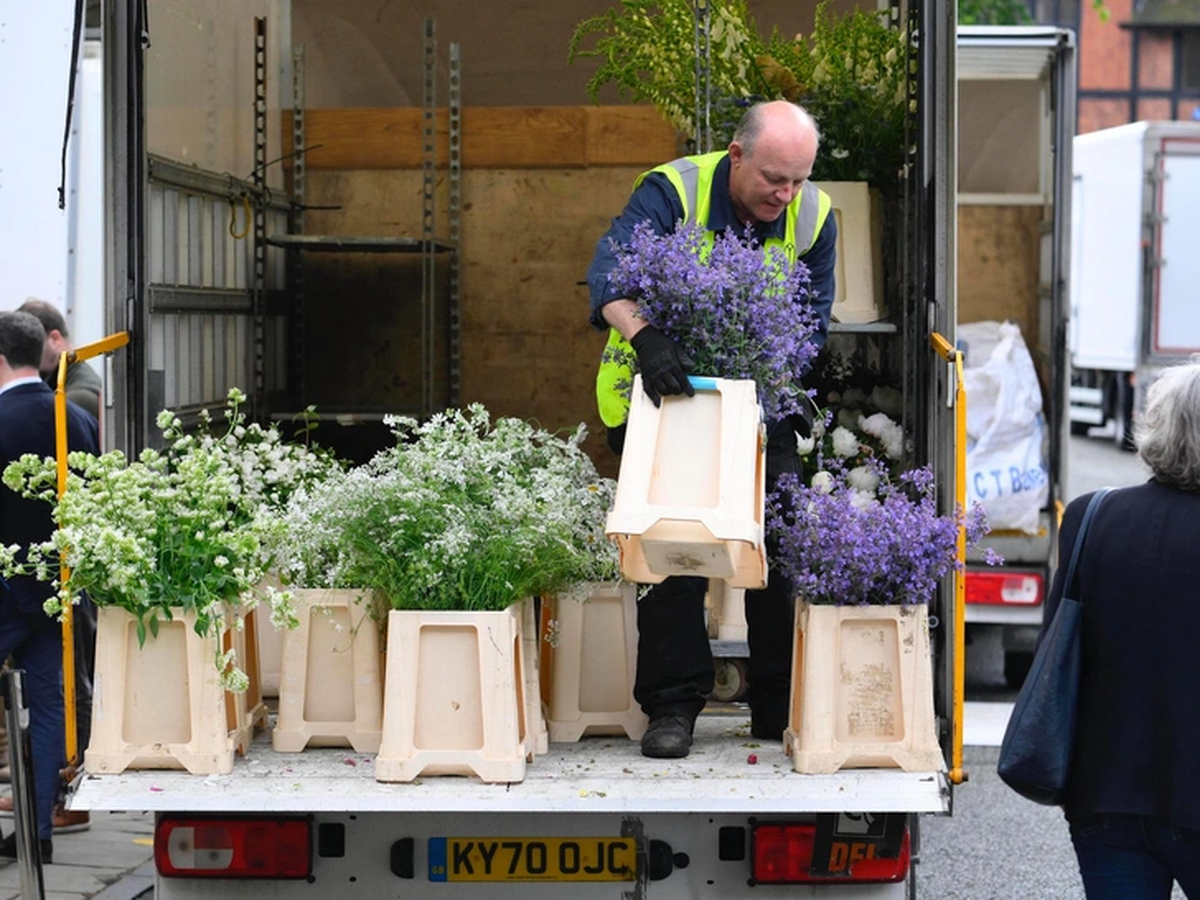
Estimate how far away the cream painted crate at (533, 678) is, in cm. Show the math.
Opposite edges: (528, 598), (538, 755)
True span ≈ 35.5 cm
Span in the image = √((538 − 528)² + (755 − 598)²) = 157 px
Focal length ≈ 3510 px
Depth = focal length × true span / span in the image = 3510 × 35.5 / 157 = 793.7 cm
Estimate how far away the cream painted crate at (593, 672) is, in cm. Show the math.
Opposite edges: (584, 583), (597, 735)
True span ≈ 36.5 cm
Span in the image = √((597 − 584)² + (735 − 583)²) = 153 px
Depth = focal length × true span / span in the image = 3510 × 36.5 / 153 = 837.4 cm
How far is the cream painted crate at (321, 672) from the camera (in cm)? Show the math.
Opposite edges: (332, 588), (326, 747)
True span ≈ 35.8 cm
Span in the image = √((332 − 326)² + (747 − 588)²) = 159 px
Depth = focal length × true span / span in the image = 3510 × 35.8 / 159 = 790.3 cm
